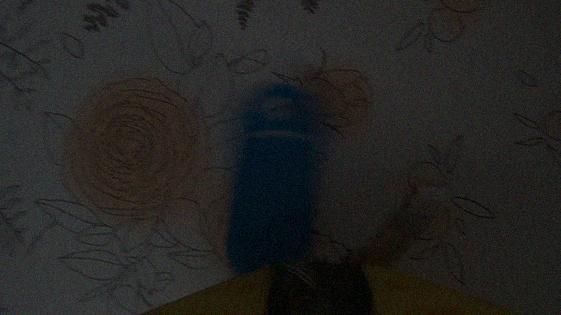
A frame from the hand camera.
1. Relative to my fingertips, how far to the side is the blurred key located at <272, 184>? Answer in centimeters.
1.2 cm left.
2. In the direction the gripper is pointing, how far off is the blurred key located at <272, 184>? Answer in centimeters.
1.7 cm.
